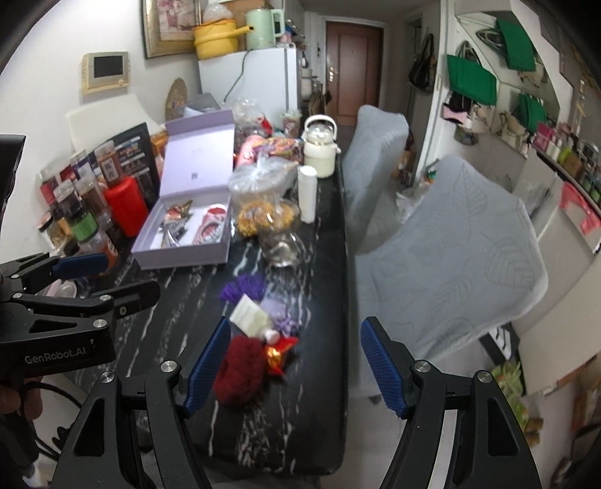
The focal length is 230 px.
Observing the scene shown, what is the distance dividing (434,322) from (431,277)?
108mm

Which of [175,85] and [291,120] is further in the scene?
[291,120]

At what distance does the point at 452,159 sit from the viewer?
1.475ft

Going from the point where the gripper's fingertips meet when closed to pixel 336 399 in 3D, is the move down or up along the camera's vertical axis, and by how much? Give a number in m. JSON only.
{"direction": "down", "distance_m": 0.172}

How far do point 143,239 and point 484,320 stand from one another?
2.393ft

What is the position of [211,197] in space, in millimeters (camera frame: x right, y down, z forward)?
(-230, -164, 593)

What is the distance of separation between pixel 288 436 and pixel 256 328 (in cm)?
16.9

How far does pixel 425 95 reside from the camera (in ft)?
4.91

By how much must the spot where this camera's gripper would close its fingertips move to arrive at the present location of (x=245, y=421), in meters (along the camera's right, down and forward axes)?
(-0.074, 0.199, 0.138)

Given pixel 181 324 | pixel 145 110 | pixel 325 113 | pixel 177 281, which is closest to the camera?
pixel 181 324

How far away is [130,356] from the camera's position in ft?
1.05

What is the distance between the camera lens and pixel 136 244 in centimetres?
44.1

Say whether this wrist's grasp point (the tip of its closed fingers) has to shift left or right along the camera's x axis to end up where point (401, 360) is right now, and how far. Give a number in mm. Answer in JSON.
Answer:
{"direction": "right", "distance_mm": 41}

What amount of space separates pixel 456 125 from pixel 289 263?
1.95m

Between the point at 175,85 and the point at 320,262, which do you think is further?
the point at 175,85

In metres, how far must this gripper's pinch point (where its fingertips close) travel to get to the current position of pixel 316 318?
0.27

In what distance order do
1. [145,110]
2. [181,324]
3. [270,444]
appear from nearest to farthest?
1. [270,444]
2. [181,324]
3. [145,110]

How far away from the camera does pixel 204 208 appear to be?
0.60m

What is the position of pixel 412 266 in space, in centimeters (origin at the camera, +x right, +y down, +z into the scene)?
(29.7, 2.4, 53.7)

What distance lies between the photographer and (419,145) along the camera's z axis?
1807 mm

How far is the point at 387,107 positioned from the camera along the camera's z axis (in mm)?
2811

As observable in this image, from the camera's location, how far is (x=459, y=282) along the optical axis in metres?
0.38

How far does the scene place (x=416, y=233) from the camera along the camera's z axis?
55.8cm

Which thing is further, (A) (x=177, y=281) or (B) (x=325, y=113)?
(B) (x=325, y=113)

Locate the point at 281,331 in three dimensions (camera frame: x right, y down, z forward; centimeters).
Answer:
(-2.2, 11.3, 34.2)

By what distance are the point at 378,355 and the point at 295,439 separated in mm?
267

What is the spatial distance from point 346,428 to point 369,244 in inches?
55.17
